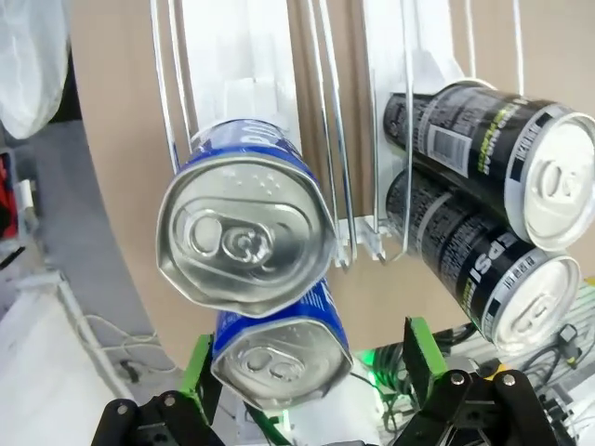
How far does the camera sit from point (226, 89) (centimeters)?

Roughly 19.8 centimeters.

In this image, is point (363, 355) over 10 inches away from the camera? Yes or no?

Yes.

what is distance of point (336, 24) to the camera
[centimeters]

Roughly 19.1 centimeters.

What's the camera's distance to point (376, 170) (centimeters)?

Roughly 23.1 centimeters.

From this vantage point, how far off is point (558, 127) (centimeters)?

Roughly 8.7 centimeters.

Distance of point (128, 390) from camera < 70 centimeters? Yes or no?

No.

